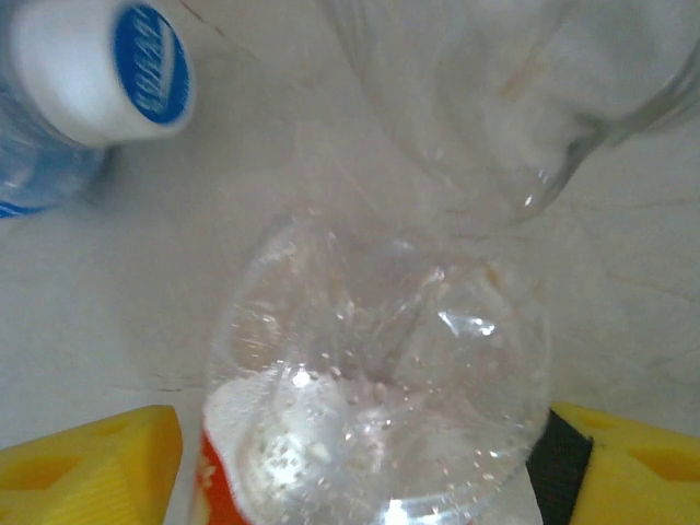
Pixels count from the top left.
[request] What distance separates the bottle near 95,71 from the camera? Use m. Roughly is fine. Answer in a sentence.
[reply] The range from the camera to the bottle near 95,71 is 0.08m.
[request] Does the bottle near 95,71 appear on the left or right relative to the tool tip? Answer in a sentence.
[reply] In the photo, the bottle near 95,71 is found to the left of the gripper.
